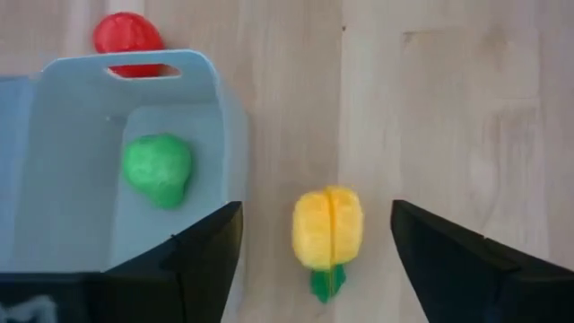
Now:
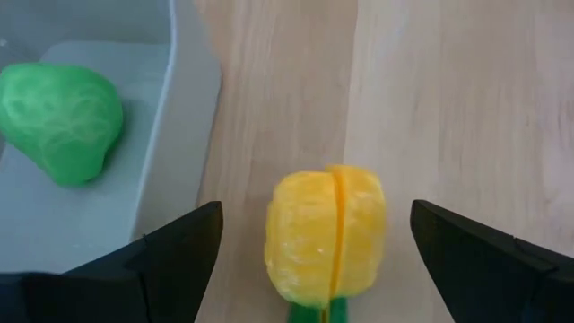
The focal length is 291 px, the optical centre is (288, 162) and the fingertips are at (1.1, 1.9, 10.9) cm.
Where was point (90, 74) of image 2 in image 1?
[173, 141]
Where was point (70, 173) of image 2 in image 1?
[167, 201]
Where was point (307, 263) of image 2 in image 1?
[316, 247]
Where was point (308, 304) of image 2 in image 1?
[319, 269]
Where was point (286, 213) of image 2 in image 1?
[302, 220]
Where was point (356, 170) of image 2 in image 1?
[341, 191]
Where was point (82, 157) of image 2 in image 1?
[173, 192]
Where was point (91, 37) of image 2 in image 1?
[159, 103]
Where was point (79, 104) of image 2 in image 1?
[171, 163]
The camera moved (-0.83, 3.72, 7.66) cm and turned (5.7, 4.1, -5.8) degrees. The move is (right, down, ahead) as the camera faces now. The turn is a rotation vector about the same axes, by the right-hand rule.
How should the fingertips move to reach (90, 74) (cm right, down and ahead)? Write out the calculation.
Same point in image 1: (173, 141)
Lens distortion: small
Without the rotation = (173, 141) rotated by (-5.7, -4.1, 5.8) degrees = (150, 157)
Parallax in y = 157 - 74 = 83 px
Pixels from centre = 157 - 162 = -5 px
Depth = (focal length · move down - pixels from centre · move ahead) / parallax = (291 · 3.72 - (-5) · 7.66) / 83 = (1082.52 - (-38.3)) / 83 = 1120.82 / 83 = 13.5 cm
Right of the camera = (x - centre x) · depth / focal length = (90 - 288) · 13.5 / 291 = -9.2 cm
Down from the camera = (y - centre y) · depth / focal length = (74 - 162) · 13.5 / 291 = -4.1 cm
From the fingertips = (right, down, depth) - fingertips = (-9.2, -4.1, 13.5) - (1.1, 1.9, 10.9) = (-10.3, -6.0, 2.6) cm
Would closing now pinch that exact spot? no
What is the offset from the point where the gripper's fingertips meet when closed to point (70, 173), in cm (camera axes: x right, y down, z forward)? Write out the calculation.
Same point in image 1: (167, 201)
Lens distortion: small
Without the rotation = (167, 201) rotated by (-5.7, -4.1, 5.8) degrees = (134, 219)
Parallax in x = 134 - 70 = 64 px
Pixels from centre = 134 - 288 = -154 px
Depth = (focal length · move right - pixels from centre · move ahead) / parallax = (291 · (-0.83) - (-154) · 7.66) / 64 = (-241.53 - (-1179.64)) / 64 = 938.11 / 64 = 14.7 cm
Right of the camera ≈ -11.2 cm
Down from the camera ≈ 0.6 cm
From the fingertips = (right, down, depth) - fingertips = (-11.2, 0.6, 14.7) - (1.1, 1.9, 10.9) = (-12.3, -1.3, 3.8) cm
Would closing now pinch that exact spot? no
